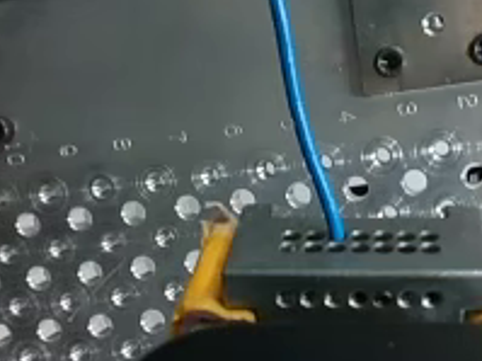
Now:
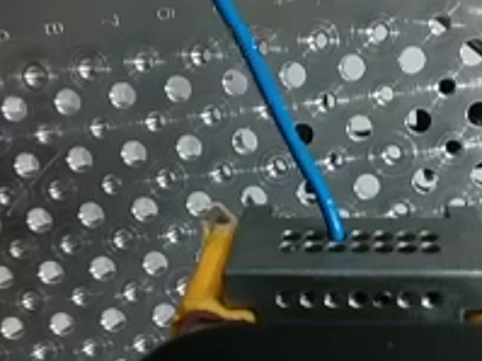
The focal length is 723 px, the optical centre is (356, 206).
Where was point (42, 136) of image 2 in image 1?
[107, 246]
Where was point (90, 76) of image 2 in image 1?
[157, 189]
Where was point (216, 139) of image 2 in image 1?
hidden
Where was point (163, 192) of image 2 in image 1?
hidden
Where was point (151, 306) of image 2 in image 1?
out of view
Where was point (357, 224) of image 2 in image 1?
on the gripper
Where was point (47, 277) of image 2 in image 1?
out of view
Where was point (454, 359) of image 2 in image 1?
on the gripper
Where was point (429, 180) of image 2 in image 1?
out of view
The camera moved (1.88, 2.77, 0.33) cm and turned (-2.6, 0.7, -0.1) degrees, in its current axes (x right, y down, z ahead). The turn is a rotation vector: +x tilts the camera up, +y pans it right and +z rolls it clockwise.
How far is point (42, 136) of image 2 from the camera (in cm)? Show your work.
Match in image 1: (107, 246)
Lens distortion: small
Without the rotation = (107, 246) rotated by (2.6, -0.7, 0.1) degrees = (97, 213)
Parallax in y = 213 − 136 = 77 px
Pixels from centre = 213 − 206 = 7 px
Depth = (focal length × move down − pixels from centre × move ahead) ÷ parallax = (723 × 2.77 − 7 × 0.33) ÷ 77 = (2002.71 − 2.31) ÷ 77 = 2000.4 ÷ 77 = 26.0 cm
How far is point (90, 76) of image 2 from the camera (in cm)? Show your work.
Match in image 1: (157, 189)
Lens distortion: small
Without the rotation = (157, 189) rotated by (2.6, -0.7, 0.1) degrees = (147, 156)
Parallax in y = 156 − 76 = 80 px
Pixels from centre = 156 − 206 = -50 px
Depth = (focal length × move down − pixels from centre × move ahead) ÷ parallax = (723 × 2.77 − (-50) × 0.33) ÷ 80 = (2002.71 − (-16.5)) ÷ 80 = 2019.21 ÷ 80 = 25.2 cm
